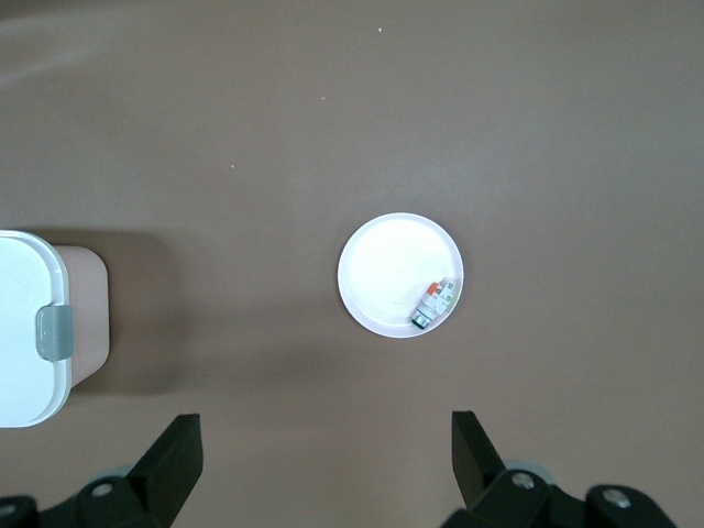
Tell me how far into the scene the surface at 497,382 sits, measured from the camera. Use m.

0.652

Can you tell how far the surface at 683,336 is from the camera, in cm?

64.2

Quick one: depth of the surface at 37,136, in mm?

636

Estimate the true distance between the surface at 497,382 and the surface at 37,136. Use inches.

31.2

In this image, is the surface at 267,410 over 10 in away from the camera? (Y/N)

Y.

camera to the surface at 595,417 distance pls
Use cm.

65.4

